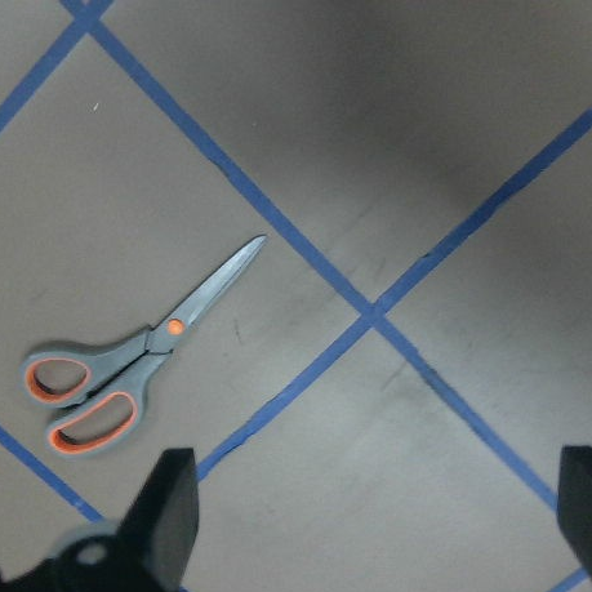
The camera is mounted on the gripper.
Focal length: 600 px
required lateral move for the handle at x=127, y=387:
left
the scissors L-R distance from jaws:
left 0.166 m
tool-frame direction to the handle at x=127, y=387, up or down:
down
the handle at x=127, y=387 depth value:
0.388 m
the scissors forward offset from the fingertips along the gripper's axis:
0.218 m
